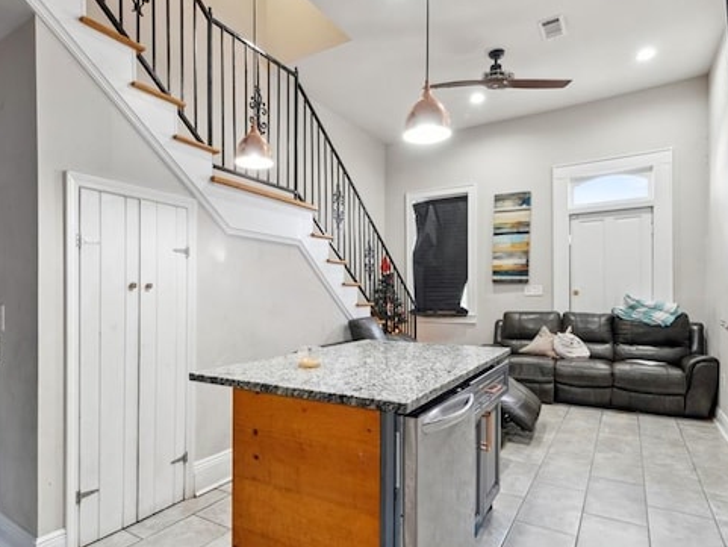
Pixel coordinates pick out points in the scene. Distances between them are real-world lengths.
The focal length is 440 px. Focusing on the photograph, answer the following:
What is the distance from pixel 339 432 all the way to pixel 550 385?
4251 mm

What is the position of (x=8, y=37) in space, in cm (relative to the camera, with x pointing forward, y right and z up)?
(209, -174, 115)

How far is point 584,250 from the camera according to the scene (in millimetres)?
5879

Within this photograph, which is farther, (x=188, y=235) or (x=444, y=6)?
(x=444, y=6)

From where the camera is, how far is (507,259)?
6.30 metres

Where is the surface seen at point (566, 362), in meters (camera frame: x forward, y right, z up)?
(5.05, 2.22, -1.00)

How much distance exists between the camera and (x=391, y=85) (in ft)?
17.4

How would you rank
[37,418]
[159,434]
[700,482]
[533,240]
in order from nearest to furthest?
[37,418] → [159,434] → [700,482] → [533,240]

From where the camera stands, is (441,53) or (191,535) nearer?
(191,535)

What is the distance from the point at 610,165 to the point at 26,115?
5.95m

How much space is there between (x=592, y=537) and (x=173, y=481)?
2.31 meters

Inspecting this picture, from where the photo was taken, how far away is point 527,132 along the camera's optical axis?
627cm

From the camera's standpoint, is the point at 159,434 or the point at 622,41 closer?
the point at 159,434

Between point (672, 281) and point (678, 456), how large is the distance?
2598mm

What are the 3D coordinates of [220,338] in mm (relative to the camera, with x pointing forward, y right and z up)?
(2874, -961, -434)

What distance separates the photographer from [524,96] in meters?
5.61

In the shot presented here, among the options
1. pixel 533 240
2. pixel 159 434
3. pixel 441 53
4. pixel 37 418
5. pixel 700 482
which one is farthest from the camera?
pixel 533 240

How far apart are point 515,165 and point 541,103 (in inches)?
32.3

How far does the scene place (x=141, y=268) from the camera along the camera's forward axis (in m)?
2.36

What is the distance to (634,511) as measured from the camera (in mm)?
2601

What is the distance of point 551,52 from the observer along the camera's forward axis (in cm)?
462

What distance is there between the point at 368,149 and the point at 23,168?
5.34 meters

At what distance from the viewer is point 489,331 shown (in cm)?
643
